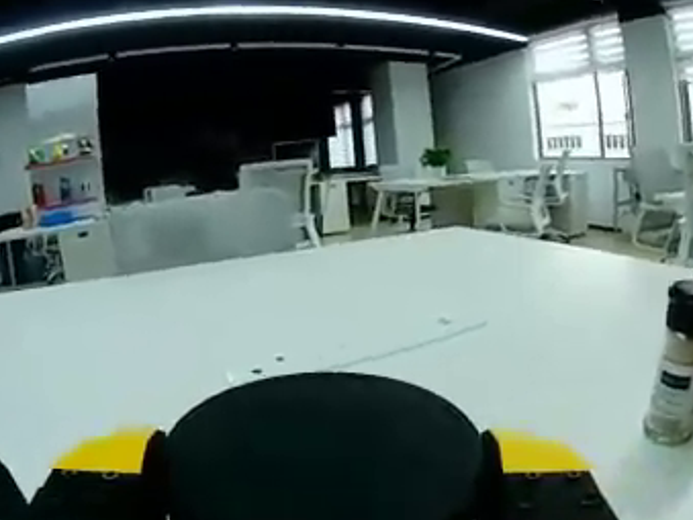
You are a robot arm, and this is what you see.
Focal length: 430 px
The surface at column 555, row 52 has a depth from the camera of 4.58 m.
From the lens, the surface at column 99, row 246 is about 2.64 m away.
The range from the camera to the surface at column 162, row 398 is 0.36 m.
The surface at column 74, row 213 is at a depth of 3.11 m.
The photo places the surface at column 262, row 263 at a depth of 0.90 m.
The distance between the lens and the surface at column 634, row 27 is 3.41 m.
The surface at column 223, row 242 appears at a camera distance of 1.02 m.
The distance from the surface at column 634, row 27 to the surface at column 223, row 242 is 4.88 m.
